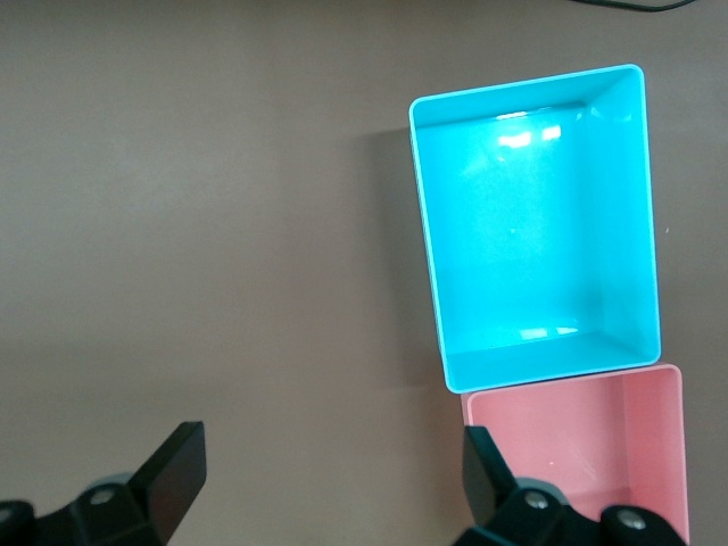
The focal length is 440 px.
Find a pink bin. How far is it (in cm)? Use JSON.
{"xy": [603, 437], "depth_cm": 60.1}
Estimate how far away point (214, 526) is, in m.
0.630
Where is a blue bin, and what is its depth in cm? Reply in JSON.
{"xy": [531, 167], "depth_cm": 55.4}
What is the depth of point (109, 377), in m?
0.598
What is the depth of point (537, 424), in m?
0.599
